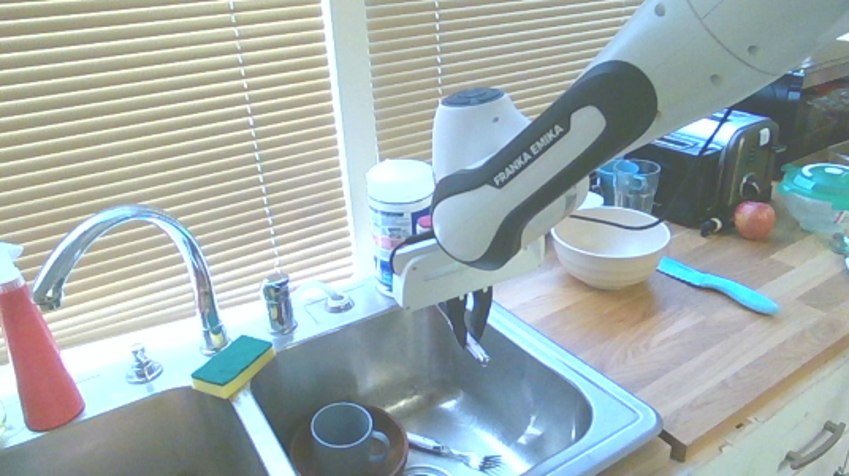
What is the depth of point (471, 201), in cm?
55.6
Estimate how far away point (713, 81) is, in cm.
43.8
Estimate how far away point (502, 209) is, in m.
0.541
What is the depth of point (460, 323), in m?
0.810
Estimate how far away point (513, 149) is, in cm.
51.7
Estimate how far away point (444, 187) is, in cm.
58.5
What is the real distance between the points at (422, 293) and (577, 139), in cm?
32.8
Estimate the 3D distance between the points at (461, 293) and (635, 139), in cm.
36.8
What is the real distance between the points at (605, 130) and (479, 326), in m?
0.423
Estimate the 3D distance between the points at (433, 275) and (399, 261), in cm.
4.6
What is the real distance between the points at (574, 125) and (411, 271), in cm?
30.8
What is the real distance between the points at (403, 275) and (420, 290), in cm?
3.2
